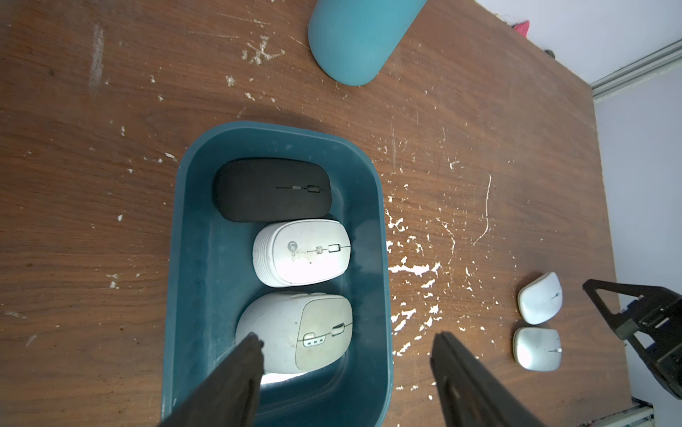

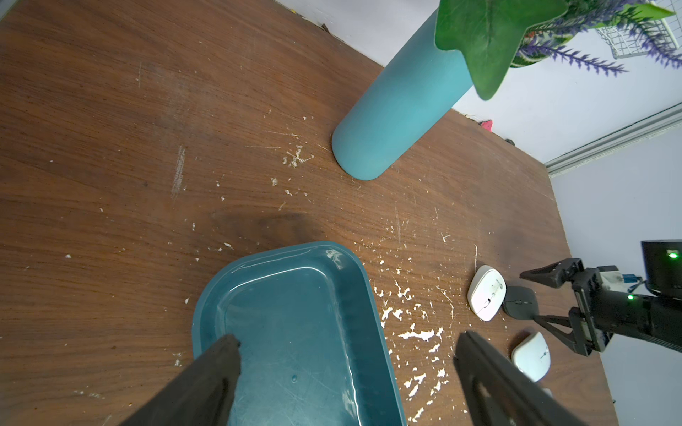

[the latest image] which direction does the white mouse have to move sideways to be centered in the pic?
left

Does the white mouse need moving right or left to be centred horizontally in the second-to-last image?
left

